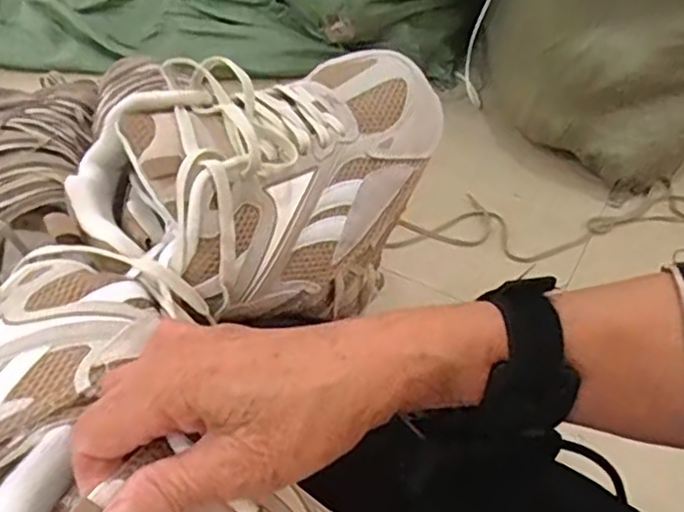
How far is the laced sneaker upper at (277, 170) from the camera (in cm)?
41.3
